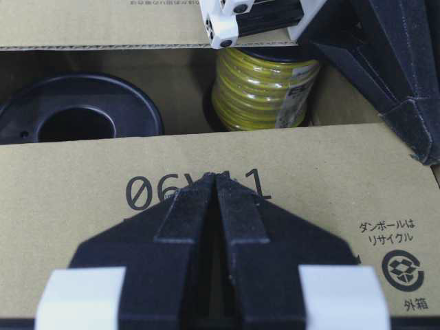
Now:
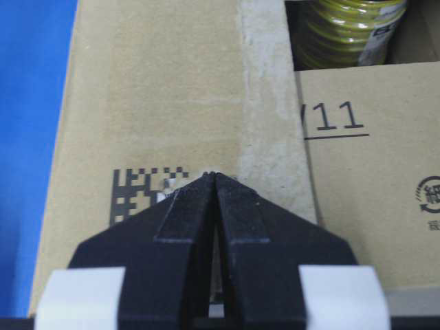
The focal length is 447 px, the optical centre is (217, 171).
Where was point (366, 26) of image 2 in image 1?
[280, 86]
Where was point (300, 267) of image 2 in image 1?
on the gripper
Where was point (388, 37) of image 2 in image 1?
[304, 96]
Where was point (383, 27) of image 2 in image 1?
[297, 87]
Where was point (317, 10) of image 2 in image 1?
[231, 69]
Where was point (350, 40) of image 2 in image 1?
[267, 99]
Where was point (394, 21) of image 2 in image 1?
[308, 81]
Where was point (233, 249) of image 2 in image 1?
on the gripper
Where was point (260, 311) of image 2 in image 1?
on the gripper
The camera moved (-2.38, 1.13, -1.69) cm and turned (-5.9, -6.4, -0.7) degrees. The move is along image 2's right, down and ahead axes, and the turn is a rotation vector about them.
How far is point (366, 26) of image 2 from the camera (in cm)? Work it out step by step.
Match in image 1: (280, 86)
Lens distortion: small
Without the rotation = (280, 86) rotated by (5.9, 6.4, 0.7) degrees = (336, 36)
Parallax in x = 336 − 366 = -30 px
Pixels from centre = 336 − 217 = 119 px
Depth = (focal length × move right − pixels from centre × move ahead) ÷ parallax = (447 × (-2.38) − 119 × (-1.69)) ÷ (-30) = (-1063.86 − (-201.11)) ÷ (-30) = -862.75 ÷ (-30) = 28.8 cm
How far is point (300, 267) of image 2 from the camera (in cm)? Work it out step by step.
Match in image 1: it moves with the camera, so can't triangulate
Depth ≈ 8.5 cm
